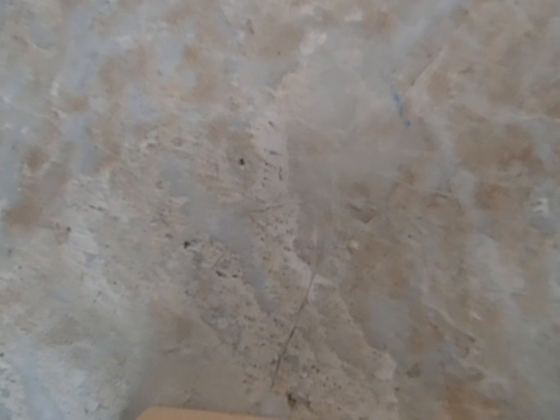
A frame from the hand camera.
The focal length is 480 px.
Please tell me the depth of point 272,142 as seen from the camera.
10.1 cm
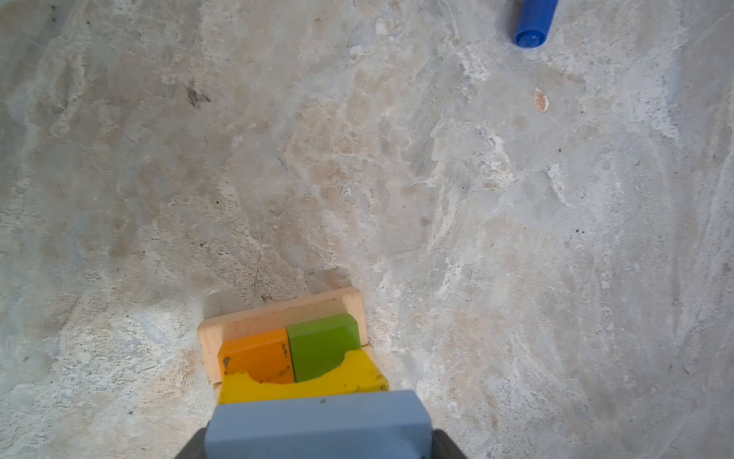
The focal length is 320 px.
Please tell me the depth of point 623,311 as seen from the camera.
21.9 cm
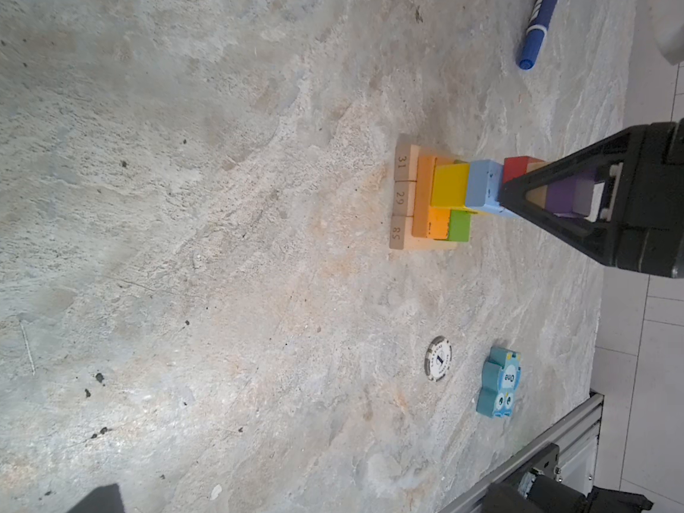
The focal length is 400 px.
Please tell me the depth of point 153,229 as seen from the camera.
19.8 cm
